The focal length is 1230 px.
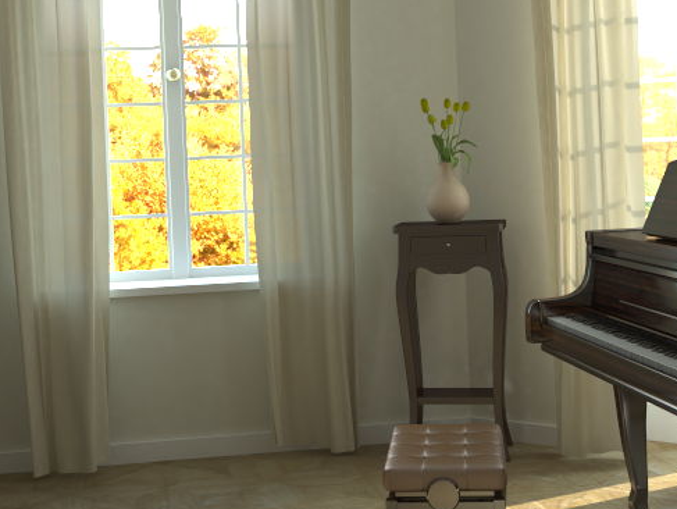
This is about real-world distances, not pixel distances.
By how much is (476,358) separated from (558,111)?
4.51ft

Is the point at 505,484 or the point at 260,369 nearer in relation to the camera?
the point at 505,484

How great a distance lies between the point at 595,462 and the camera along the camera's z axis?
19.1ft

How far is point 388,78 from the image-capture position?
20.4 feet

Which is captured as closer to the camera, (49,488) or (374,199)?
(49,488)

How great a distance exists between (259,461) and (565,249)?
180 cm

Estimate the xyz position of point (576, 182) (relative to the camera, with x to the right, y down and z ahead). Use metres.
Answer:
(1.10, -0.33, 5.72)

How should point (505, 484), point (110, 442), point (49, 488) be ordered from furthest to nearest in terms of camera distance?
point (110, 442) > point (49, 488) > point (505, 484)

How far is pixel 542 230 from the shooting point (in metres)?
6.07

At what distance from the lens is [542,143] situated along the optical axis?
5819 mm

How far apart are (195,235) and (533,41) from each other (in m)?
2.00

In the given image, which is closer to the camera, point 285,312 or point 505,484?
point 505,484

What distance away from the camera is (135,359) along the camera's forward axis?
6.12m

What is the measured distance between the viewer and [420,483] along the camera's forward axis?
3681mm

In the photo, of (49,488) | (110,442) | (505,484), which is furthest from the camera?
(110,442)

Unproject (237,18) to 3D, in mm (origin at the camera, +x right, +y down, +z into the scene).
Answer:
(-531, -1232, 6372)

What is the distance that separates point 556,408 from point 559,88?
151 centimetres

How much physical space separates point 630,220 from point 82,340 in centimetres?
259

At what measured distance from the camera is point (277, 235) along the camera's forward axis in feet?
20.1

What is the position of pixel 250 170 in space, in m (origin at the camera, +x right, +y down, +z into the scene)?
(-0.46, -0.44, 6.45)

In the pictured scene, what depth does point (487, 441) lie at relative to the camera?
156 inches

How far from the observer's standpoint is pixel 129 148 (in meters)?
6.35

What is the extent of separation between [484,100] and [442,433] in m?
2.53
